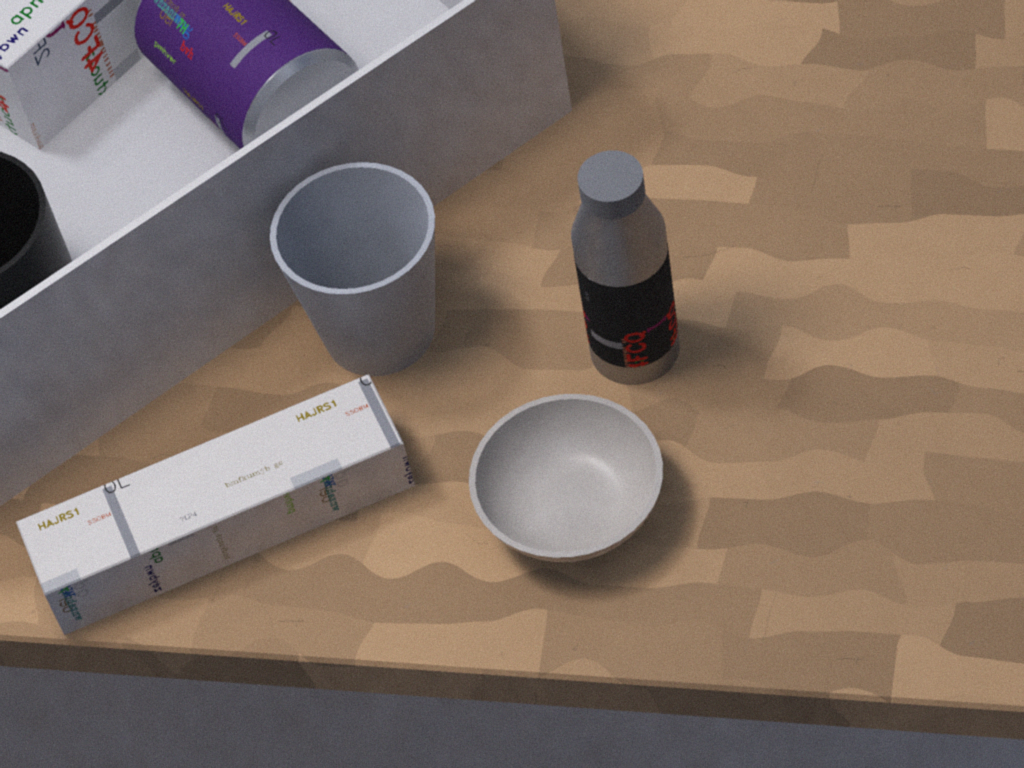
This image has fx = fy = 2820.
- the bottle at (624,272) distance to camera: 1.3 metres
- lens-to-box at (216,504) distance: 1.3 metres
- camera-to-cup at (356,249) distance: 1.4 metres
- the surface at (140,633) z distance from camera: 1.3 metres
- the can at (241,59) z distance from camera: 1.4 metres
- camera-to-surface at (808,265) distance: 1.4 metres
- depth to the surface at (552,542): 1.3 metres
